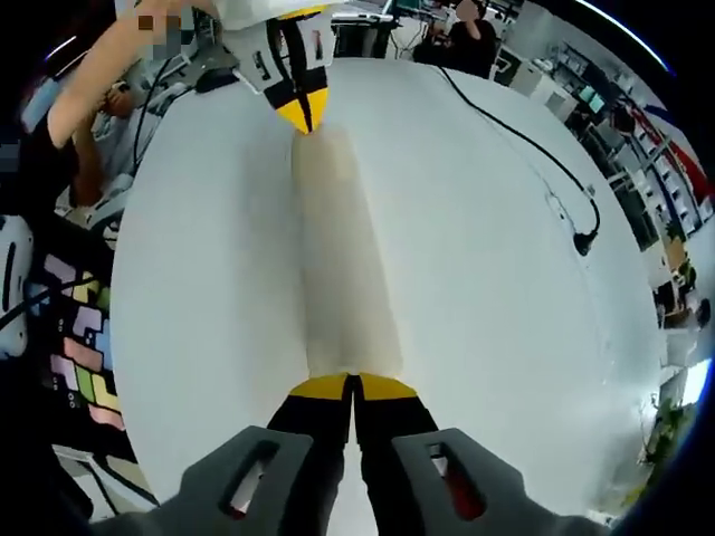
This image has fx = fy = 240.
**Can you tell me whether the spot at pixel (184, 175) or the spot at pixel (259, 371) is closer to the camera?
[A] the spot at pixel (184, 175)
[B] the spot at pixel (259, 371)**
[B]

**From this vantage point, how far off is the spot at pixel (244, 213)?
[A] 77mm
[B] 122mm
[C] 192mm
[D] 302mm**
[C]

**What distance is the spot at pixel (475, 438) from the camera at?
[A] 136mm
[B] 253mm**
[A]

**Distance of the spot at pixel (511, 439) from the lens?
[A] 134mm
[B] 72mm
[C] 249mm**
[A]

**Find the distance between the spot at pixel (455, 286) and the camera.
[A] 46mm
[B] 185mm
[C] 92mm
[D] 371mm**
[B]

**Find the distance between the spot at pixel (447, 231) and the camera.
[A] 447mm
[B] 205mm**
[B]

